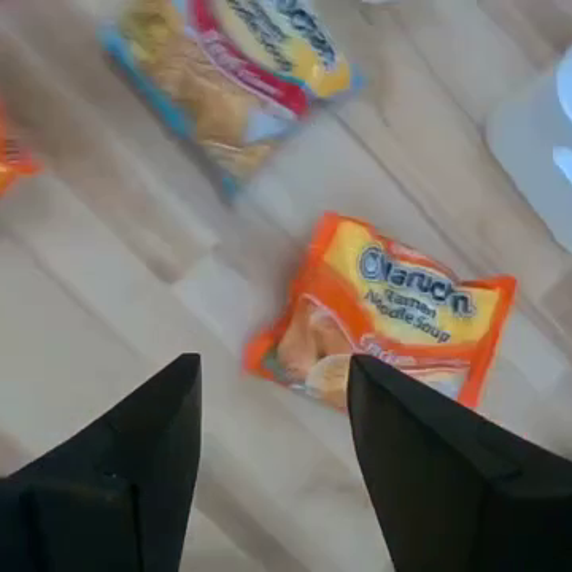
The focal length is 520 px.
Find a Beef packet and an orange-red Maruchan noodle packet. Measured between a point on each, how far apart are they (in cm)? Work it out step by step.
Beef packet: pixel (234, 64), depth ≈ 29.6 cm
Orange-red Maruchan noodle packet: pixel (383, 304), depth ≈ 30.5 cm
Offset in the image plane ≈ 16.5 cm
Depth offset = 30.5 − 29.6 = 0.9 cm
Distance = √(offset in the image plane² + depth offset²) = √(16.5² + 0.9²) = 16.5 cm
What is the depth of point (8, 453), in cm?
31.7
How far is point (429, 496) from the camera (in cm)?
7.3
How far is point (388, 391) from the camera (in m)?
0.085
